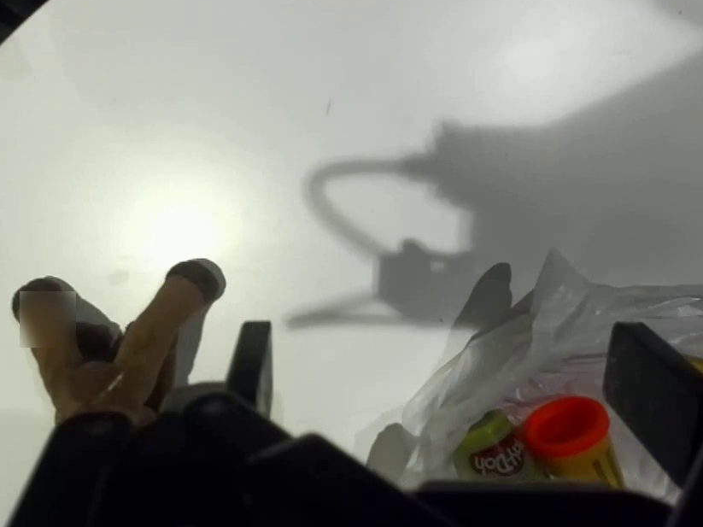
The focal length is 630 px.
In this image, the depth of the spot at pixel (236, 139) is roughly 39.6 cm.
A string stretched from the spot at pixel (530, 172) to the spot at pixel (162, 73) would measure 24.2 cm.
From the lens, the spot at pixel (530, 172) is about 40.5 cm away.
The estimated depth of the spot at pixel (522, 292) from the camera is 41.1 cm.
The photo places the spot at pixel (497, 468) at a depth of 37.7 cm.
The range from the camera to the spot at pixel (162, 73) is 39.1 cm.
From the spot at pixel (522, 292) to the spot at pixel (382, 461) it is 14.4 cm.
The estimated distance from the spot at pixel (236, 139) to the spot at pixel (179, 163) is 3.9 cm.
